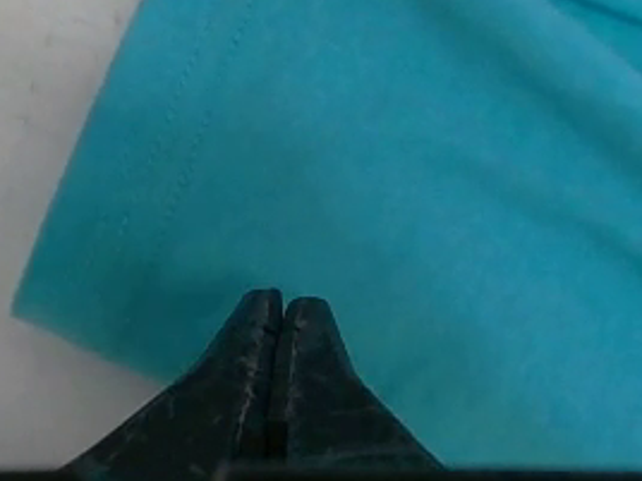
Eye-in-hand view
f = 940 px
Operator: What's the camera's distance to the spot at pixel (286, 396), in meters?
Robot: 0.102
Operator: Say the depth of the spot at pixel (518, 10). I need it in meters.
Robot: 0.156
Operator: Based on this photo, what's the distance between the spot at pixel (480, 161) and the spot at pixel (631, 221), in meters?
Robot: 0.027
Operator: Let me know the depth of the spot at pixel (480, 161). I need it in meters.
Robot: 0.161
